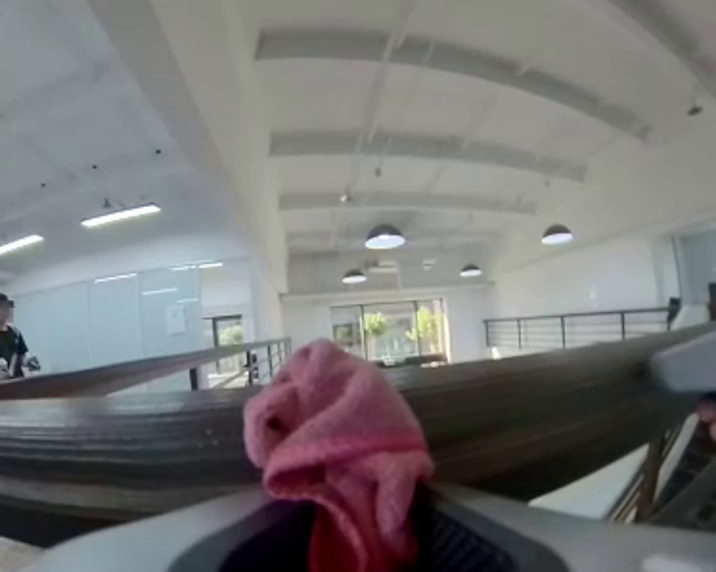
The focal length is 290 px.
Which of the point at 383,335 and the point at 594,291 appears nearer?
the point at 594,291

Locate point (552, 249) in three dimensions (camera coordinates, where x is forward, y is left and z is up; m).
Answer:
(5.598, -4.195, 0.907)

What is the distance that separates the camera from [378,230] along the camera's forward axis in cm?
368.8

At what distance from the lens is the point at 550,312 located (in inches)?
226.19

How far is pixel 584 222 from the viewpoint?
15.768 feet

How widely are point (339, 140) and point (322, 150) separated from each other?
0.927 ft

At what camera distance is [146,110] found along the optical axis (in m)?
2.609

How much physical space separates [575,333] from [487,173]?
373.1 cm

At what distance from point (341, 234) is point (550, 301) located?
196.28 inches

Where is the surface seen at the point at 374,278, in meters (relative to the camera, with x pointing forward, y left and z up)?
(6.901, -0.391, 0.193)

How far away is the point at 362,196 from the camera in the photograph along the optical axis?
5.289 m

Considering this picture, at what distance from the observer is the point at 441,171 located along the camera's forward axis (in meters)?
4.769

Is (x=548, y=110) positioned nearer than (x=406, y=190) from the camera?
Yes

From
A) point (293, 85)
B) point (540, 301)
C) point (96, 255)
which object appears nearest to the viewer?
point (293, 85)

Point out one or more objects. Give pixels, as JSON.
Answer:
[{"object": "cloth", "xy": [337, 442]}, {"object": "handrail", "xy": [67, 439]}]

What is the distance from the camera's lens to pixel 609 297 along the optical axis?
4.354 metres

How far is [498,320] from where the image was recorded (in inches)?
266.56

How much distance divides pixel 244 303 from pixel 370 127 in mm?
3592
